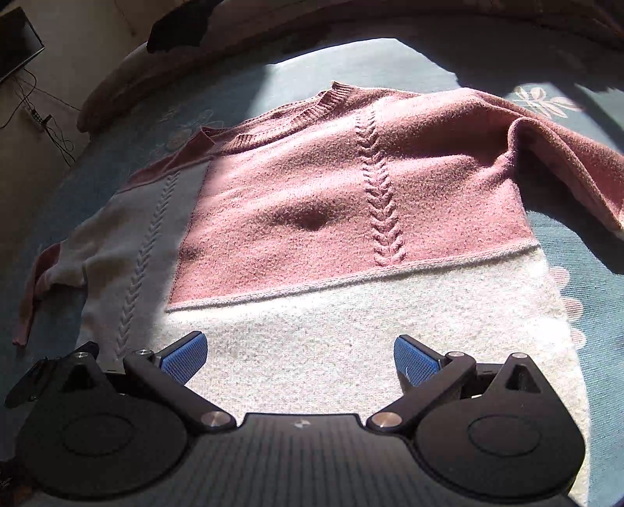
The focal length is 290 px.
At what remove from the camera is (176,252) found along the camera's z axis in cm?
25.1

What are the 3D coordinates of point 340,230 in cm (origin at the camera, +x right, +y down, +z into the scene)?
(2.7, -2.6, 20.4)

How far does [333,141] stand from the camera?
0.828 feet

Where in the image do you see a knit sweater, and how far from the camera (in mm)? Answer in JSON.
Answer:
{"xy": [343, 202], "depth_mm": 214}

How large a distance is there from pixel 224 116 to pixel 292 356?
1.261 feet

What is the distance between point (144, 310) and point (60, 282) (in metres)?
0.228

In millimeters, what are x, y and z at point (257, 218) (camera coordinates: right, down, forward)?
(-37, -41, 237)

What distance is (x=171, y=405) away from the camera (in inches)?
2.50

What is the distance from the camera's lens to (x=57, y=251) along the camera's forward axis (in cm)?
38.4

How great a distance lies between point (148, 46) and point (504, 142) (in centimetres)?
91.1

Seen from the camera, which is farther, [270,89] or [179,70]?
[179,70]

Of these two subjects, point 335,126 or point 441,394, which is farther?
point 335,126

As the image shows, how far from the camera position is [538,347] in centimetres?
11.9

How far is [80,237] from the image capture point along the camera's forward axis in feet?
1.170

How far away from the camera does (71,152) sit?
1.159m

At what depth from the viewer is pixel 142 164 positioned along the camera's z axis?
0.422 m

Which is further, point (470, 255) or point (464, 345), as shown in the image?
point (470, 255)

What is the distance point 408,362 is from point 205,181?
27.3cm
